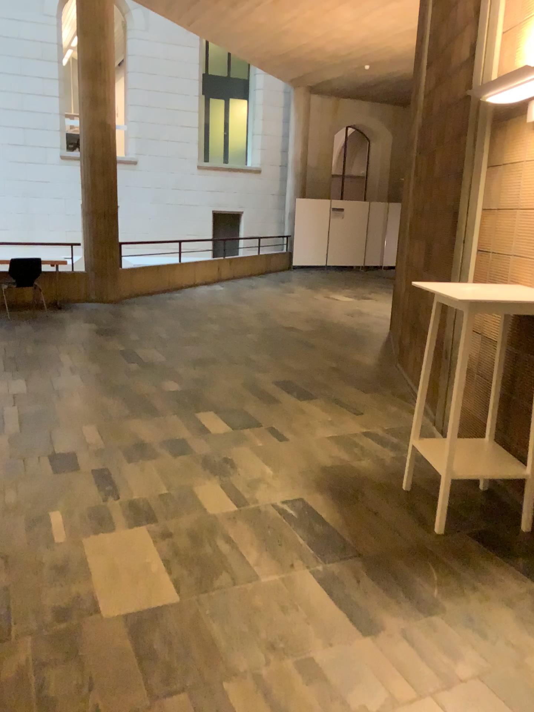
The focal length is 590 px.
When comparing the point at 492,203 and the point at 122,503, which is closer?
the point at 122,503

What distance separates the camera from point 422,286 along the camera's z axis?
2.99 meters

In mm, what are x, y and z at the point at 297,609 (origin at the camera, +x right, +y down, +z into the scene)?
(115, 999, 2316)

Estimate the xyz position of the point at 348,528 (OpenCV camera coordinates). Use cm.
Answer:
(39, 86, 292)

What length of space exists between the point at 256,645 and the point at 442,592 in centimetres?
84

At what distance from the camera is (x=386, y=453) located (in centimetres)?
389

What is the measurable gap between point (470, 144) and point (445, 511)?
243cm

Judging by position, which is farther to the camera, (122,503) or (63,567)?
(122,503)

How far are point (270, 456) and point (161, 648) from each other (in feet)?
5.87

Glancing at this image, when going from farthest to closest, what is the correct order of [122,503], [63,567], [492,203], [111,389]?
[111,389] → [492,203] → [122,503] → [63,567]

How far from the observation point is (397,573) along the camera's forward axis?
2570 mm

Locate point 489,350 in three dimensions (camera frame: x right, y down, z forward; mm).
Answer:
(1321, -21, 3529)

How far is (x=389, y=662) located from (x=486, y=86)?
3.18 meters

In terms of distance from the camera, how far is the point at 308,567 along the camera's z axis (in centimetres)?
259

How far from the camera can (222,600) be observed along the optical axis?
2.34 m

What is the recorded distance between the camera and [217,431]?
4.17 meters

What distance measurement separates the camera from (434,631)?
222 centimetres

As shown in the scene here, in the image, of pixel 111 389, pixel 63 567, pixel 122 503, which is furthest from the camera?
pixel 111 389

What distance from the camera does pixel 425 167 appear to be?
4.69 meters

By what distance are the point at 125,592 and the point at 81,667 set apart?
406 millimetres

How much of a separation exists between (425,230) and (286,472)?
2.37 meters

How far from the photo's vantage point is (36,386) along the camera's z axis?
4902mm

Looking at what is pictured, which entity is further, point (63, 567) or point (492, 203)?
point (492, 203)
